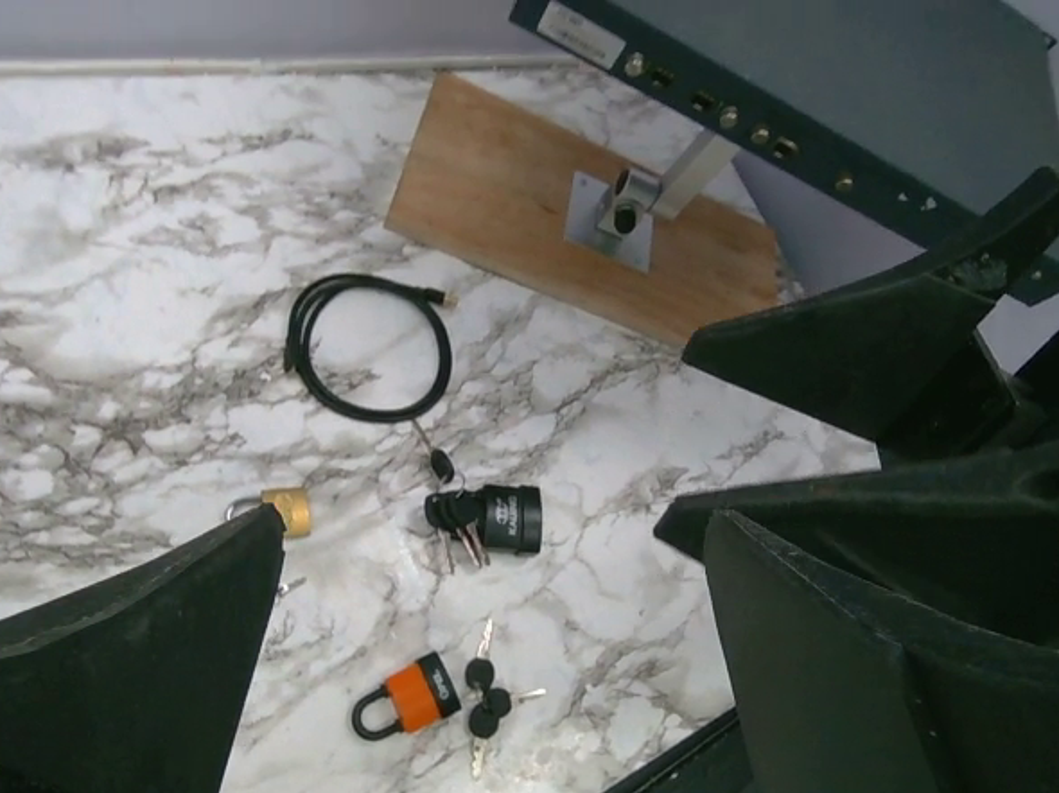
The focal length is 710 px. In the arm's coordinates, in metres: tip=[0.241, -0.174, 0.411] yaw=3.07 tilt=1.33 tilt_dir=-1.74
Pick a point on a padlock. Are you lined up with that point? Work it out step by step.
Padlock: pixel (420, 691)
Where the gripper would land if lowered straight down: (290, 693)
Gap right in the image ≈ 0.086 m
Gap up in the image ≈ 0.002 m
Image right, in the arm's axes = (cos(yaw), sin(yaw)) = (cos(3.07), sin(3.07)) = (-0.997, 0.072)
Image up, in the arm's axes = (-sin(yaw), cos(yaw)) = (-0.072, -0.997)
Move = gap right × image right + gap up × image up = 0.086 × (-0.997, 0.072) + 0.002 × (-0.072, -0.997) = (-0.086, 0.004) m
Goal = tip + move = (0.241, -0.174) + (-0.086, 0.004) = (0.155, -0.170) m
Length of the move = √((-0.086)² + 0.004²) = 0.086 m
Lined up (within 0.02 m)? 0.086 ≥ 0.02, so no
